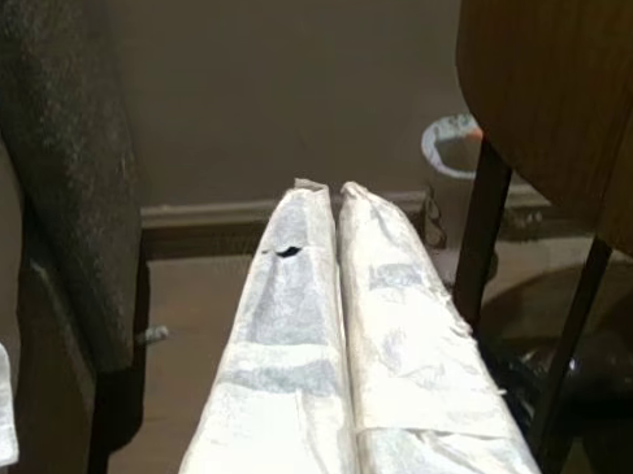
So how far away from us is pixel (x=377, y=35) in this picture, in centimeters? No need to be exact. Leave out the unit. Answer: 85
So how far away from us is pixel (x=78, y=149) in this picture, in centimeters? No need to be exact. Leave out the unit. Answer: 62
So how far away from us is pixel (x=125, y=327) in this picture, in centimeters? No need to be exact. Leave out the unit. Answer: 77
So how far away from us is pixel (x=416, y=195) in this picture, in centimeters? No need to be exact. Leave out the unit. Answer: 103
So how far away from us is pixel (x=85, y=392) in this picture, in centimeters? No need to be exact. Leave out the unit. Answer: 72
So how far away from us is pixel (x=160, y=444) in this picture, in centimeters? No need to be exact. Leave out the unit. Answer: 87
